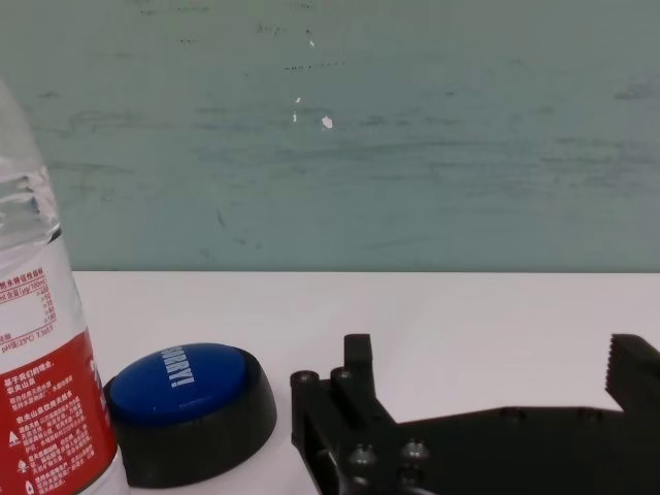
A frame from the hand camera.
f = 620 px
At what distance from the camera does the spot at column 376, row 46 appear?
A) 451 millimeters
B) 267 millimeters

A)

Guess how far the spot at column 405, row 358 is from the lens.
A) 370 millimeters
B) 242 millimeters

A)

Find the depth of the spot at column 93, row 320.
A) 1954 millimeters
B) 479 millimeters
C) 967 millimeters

B)

